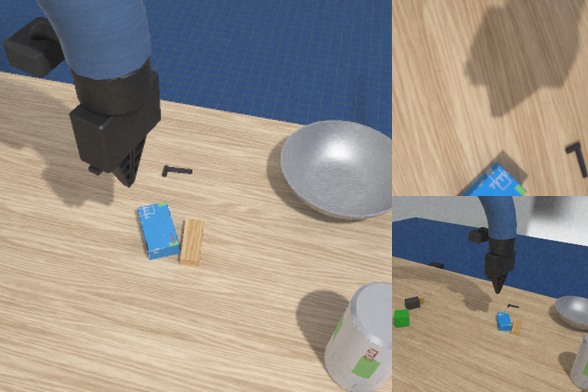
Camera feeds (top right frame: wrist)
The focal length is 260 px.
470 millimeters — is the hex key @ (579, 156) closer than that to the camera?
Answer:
Yep
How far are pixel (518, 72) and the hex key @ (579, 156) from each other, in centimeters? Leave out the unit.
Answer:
11.1
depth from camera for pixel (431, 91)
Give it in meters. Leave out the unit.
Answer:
0.253
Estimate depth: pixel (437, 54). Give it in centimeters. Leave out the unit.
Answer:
25.7
